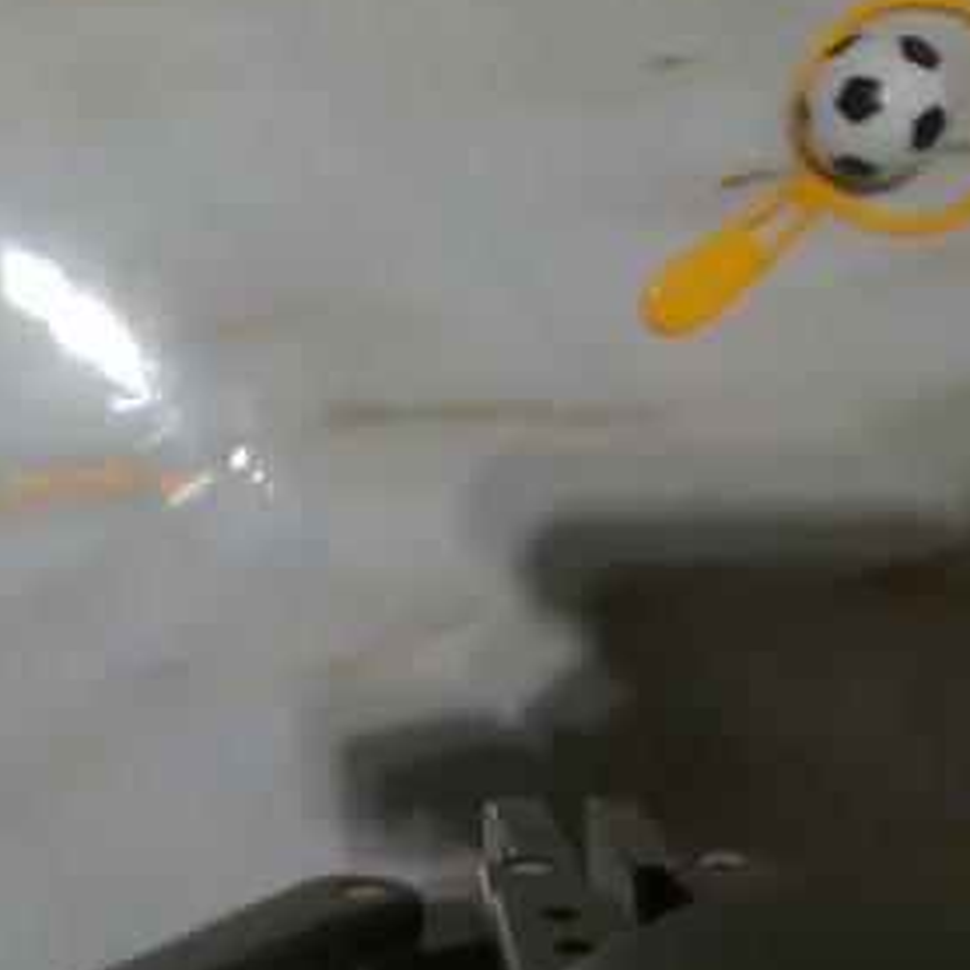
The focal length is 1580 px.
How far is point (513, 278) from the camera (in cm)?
39.3
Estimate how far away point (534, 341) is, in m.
0.394
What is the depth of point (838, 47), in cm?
37.2
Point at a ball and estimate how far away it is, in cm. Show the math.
Location: (877, 96)
Edge pixels: (871, 33), (871, 187)
Apparent span = 187 - 33 = 154 px
Real span ≈ 3.5 cm
Depth = focal length * real span / apparent span = 1580 * 3.5 / 154 = 35.9 cm
